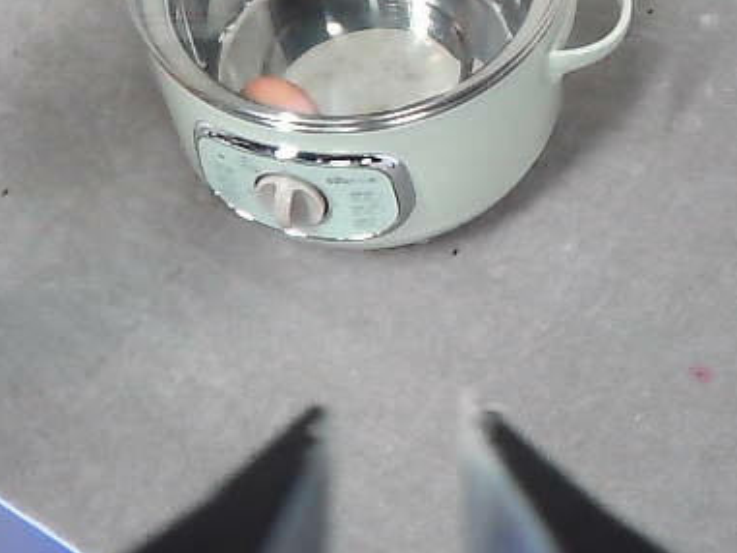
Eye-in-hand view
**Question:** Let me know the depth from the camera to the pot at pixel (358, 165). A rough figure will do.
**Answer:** Somewhere near 436 millimeters.

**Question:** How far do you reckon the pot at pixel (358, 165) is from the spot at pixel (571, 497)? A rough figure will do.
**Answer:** ~350 millimeters

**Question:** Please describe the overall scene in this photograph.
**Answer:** A pale green electric pot with a shiny metal interior stands on a grey surface, with a smooth, brownish-orange, rounded object resting inside. The front of the pot has a chrome-edged panel with a dial, and a handle extends from its right side. The two dark, blurred fingers of a gripper reach in from the bottom of the view, and a blue item is partly visible in the lower left corner.

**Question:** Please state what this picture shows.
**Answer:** The picture shows a pale green electric cooking pot with a brownish-orange, egg-like object inside it, standing on a grey surface in front of a gripper.

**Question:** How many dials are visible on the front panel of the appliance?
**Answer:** One dial.

